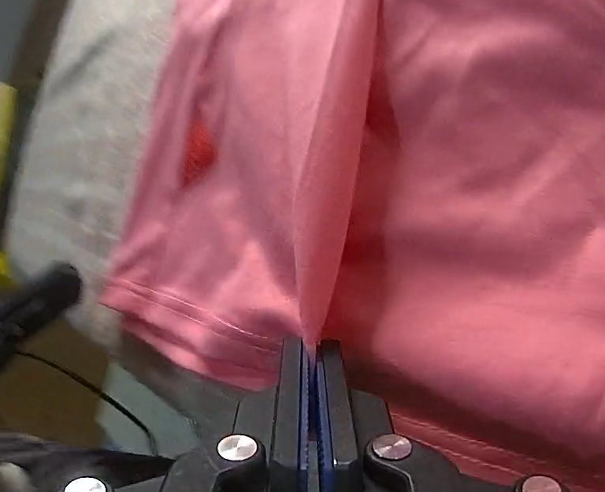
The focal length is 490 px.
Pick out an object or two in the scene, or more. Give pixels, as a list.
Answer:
- pink t-shirt (572, 120)

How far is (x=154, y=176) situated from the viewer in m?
0.23

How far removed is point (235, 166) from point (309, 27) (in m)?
0.06

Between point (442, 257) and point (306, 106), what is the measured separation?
6.7cm

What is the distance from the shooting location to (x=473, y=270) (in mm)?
124

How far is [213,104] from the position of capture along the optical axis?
203 millimetres

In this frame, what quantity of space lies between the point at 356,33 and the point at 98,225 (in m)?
0.20

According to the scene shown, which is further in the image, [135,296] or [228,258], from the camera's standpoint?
[135,296]

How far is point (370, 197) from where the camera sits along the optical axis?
14.5 centimetres

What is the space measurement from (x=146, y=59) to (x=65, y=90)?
0.545 feet

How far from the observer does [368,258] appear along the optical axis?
14.4cm

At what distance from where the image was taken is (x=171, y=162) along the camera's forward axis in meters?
0.22

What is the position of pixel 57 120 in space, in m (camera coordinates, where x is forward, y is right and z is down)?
(0.379, -0.216, -0.109)

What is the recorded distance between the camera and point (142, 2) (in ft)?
0.97

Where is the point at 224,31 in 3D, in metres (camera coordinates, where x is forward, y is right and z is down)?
(0.205, -0.035, -0.097)

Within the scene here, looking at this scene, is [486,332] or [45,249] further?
[45,249]

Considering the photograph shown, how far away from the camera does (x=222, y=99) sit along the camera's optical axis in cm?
19.8

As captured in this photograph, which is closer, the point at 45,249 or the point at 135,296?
the point at 135,296
